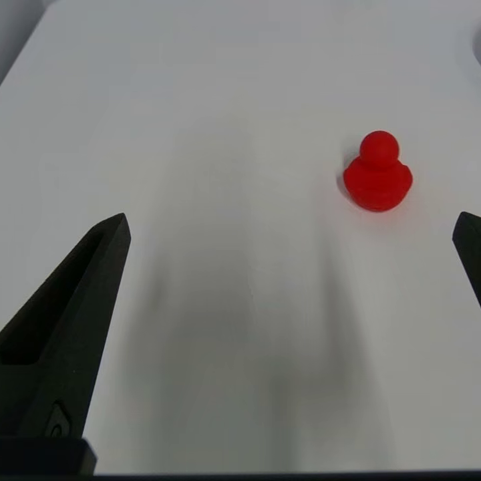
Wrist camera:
width of the duck? Tell me briefly.
In reality, the duck is 4.2cm wide.
